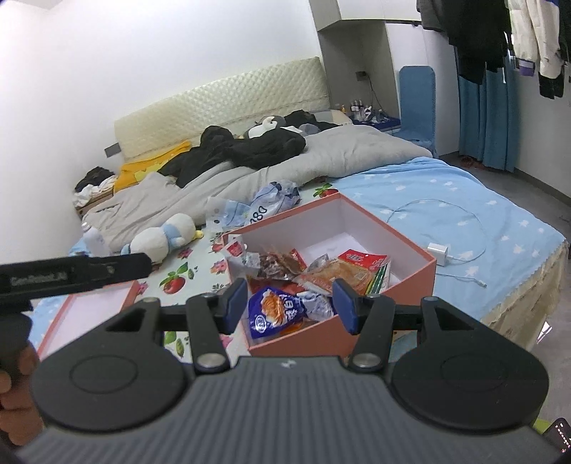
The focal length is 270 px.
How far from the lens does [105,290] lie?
0.686 meters

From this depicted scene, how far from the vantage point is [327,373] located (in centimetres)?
5.2

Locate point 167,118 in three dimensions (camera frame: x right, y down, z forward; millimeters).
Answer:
(-1013, -847, 1887)

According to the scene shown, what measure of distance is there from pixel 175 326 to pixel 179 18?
97.03 inches

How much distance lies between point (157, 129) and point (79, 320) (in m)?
1.763

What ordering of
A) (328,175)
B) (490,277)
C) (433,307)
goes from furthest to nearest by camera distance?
(328,175) > (490,277) > (433,307)

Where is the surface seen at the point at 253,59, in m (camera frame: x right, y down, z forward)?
(-0.308, -1.346, 1.888)

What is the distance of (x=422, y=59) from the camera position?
5.400ft

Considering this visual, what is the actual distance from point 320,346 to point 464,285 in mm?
321

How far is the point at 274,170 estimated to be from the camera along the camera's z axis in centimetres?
98.9

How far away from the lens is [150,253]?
2.325ft

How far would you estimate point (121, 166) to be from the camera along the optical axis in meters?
2.013

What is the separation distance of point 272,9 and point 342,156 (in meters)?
1.735

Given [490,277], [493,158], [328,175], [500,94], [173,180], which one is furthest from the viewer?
[493,158]

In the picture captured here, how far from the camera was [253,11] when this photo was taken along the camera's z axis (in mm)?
1684

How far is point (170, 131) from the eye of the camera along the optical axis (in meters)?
1.932

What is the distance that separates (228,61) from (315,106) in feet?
2.724

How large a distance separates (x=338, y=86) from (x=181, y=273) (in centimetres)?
204.5

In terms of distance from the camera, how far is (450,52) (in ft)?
5.414

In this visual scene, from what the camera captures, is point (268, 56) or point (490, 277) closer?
point (490, 277)

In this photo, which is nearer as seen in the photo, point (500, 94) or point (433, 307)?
point (433, 307)

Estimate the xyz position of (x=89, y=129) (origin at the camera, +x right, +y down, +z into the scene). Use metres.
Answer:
(-1.845, -0.846, 1.797)
